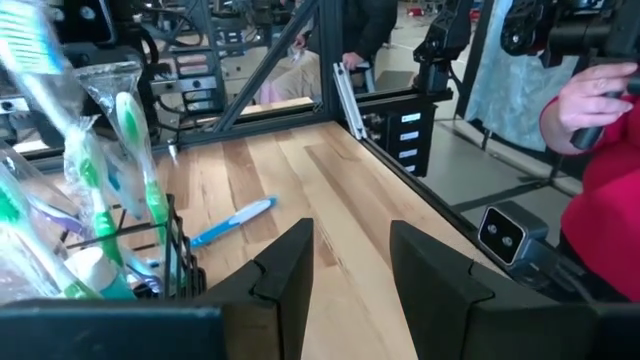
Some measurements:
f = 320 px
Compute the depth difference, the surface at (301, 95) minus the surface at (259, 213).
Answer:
157 cm farther.
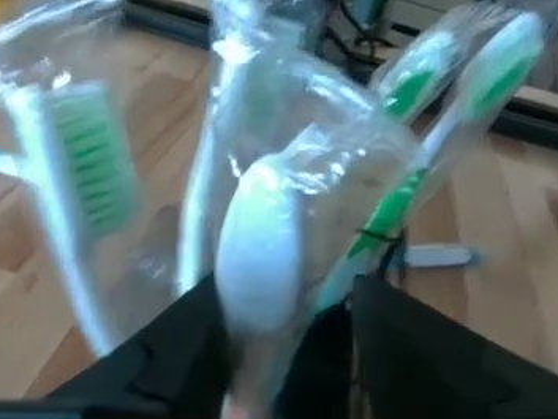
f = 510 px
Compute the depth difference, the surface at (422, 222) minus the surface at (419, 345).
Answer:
33 cm farther.
